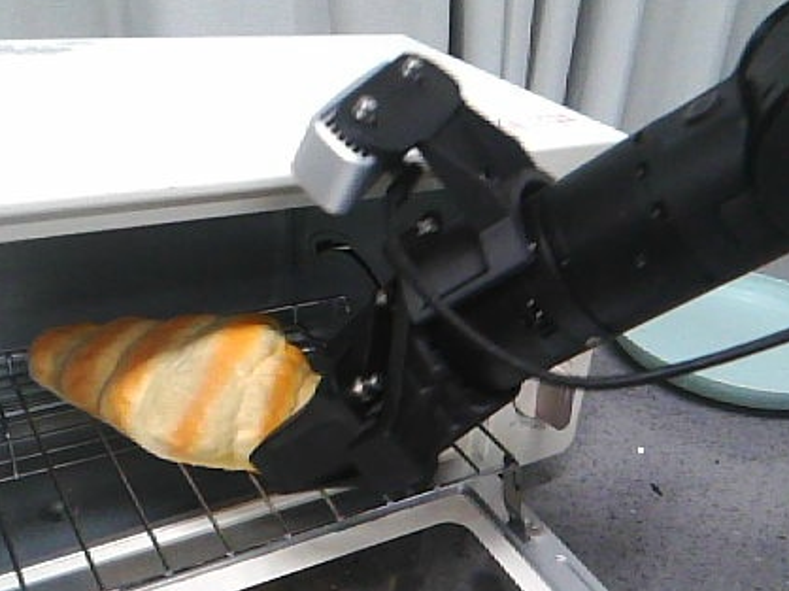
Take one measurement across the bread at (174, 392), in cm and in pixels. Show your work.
Actual size ≈ 6.0 cm
Opposite edges: (174, 318), (174, 461)
Apparent size = 461 − 318 = 143 px
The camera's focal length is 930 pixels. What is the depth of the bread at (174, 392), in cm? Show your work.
Depth = focal length × actual size / apparent size = 930 × 6.0 / 143 = 39.0 cm
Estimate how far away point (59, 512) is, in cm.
41.7
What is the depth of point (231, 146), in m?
0.342
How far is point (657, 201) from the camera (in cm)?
26.9
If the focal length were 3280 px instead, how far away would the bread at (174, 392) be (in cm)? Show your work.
Depth = focal length × actual size / apparent size = 3280 × 6.0 / 143 = 137.6 cm
